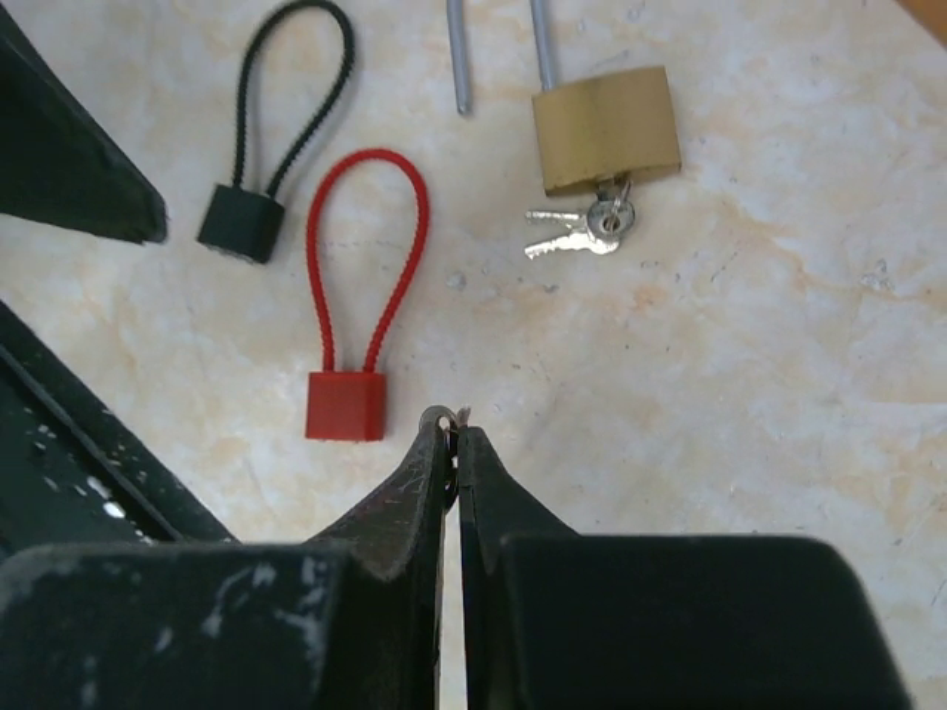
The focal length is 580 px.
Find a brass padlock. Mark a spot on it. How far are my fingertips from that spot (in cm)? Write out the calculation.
Where the fingertips would meet: pixel (458, 438), depth ≈ 14.9 cm
Brass padlock: pixel (607, 126), depth ≈ 24.0 cm
Forward = object depth - fingertip depth = 24.0 - 14.9 = 9.1 cm
Right of the fingertips ≈ 5.9 cm
Down from the fingertips ≈ -11.7 cm
Distance = √(forward² + right² + down²) = √(9.1² + 5.9² + (-11.7)²) = 16.0 cm
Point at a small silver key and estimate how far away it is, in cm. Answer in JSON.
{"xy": [597, 230], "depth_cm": 24.4}
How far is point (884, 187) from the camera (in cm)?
22.9
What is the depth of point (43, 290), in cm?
32.0
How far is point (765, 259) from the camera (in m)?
0.237
